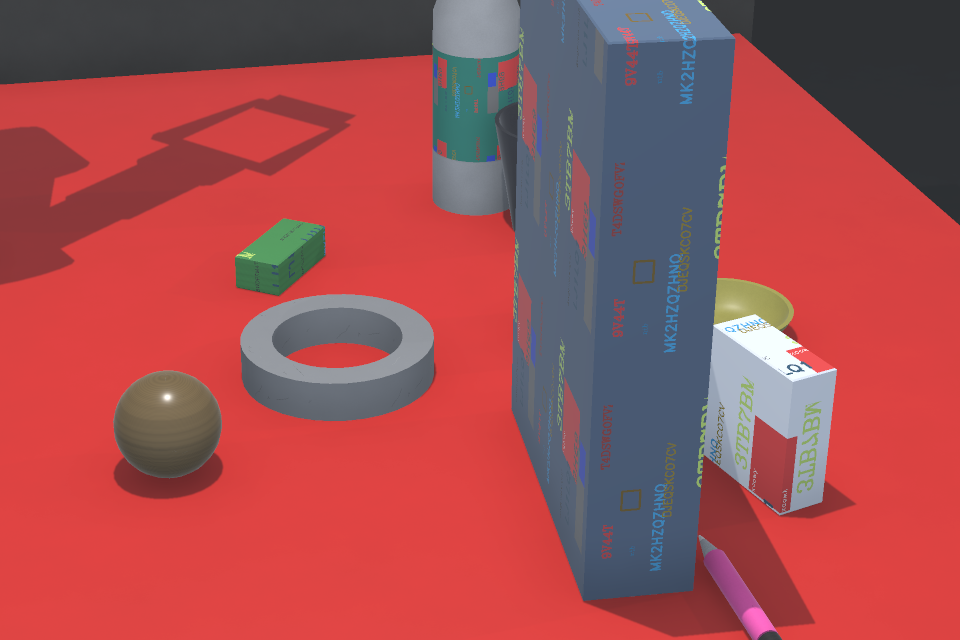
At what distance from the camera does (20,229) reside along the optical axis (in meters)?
1.284

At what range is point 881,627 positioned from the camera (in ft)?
2.923

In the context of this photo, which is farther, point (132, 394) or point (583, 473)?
point (132, 394)

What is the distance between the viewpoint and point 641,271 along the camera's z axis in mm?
830

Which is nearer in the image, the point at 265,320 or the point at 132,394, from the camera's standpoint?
the point at 132,394

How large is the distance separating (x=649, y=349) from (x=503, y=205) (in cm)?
48.3

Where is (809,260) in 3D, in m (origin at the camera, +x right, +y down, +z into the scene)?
(0.220, -0.040, 1.254)

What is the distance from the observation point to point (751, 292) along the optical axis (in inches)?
46.21

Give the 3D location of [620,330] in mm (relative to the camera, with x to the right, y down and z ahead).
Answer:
(63, 5, 842)

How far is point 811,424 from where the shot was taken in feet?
3.145

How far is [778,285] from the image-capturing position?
48.03 inches

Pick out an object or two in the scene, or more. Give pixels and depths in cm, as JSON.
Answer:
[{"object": "box", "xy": [619, 276], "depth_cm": 82.9}]

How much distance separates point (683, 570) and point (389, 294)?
359 mm

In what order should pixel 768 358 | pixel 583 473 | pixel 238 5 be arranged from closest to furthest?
1. pixel 583 473
2. pixel 768 358
3. pixel 238 5

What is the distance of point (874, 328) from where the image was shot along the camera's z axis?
1.167m

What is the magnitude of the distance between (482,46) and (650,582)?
0.474 metres

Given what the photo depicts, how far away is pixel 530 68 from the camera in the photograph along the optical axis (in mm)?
948

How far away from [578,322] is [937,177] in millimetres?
2533
